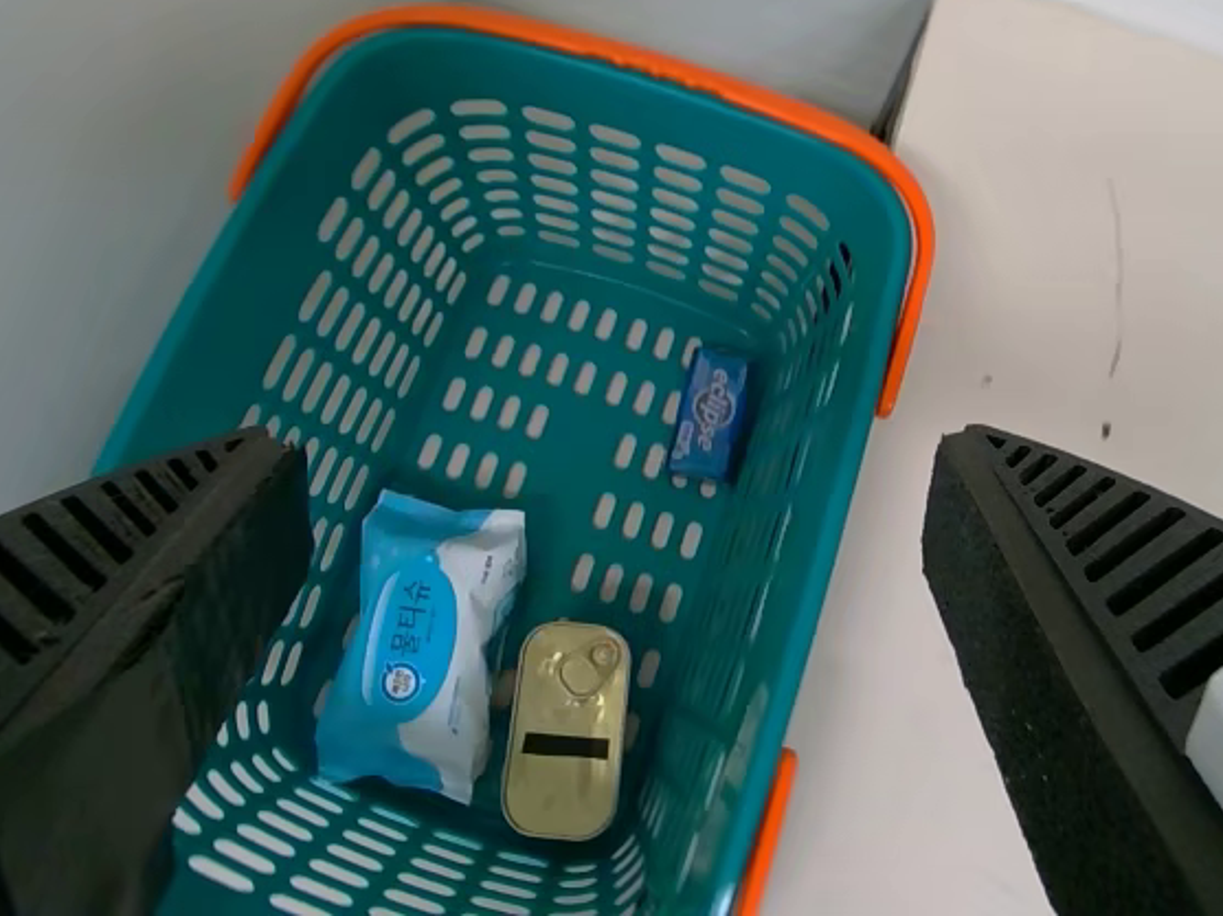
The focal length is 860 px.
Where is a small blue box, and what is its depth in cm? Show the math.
Pixel: (712, 416)
Endpoints: (697, 477), (727, 355)
Span in the image = sqrt((727 - 697)**2 + (477 - 355)**2) = 126 px
True span ~ 7.5 cm
Distance = focal length * true span / span in the image = 860 * 7.5 / 126 = 51.2 cm
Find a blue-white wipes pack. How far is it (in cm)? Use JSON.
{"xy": [420, 640], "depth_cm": 42.6}
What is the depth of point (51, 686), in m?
0.069
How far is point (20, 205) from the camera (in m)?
0.345
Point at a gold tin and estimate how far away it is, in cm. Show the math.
Pixel: (565, 728)
Endpoints: (511, 726), (624, 737)
Span in the image = sqrt((624 - 511)**2 + (737 - 726)**2) = 114 px
True span ~ 5.7 cm
Distance = focal length * true span / span in the image = 860 * 5.7 / 114 = 43.0 cm
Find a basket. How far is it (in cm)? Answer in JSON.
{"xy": [218, 302], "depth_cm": 32.3}
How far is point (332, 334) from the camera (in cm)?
40.6
